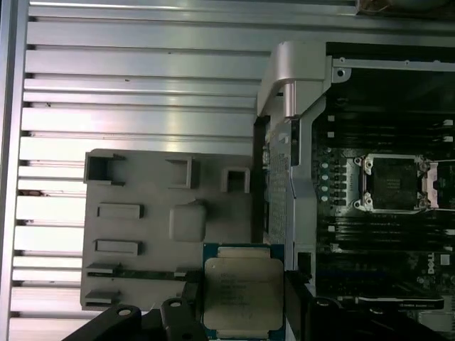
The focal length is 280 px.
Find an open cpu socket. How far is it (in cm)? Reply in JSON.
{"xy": [392, 182], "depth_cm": 35.6}
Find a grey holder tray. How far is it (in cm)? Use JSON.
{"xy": [143, 227], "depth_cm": 36.4}
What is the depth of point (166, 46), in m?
0.382
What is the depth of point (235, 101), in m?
0.380
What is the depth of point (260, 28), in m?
0.385
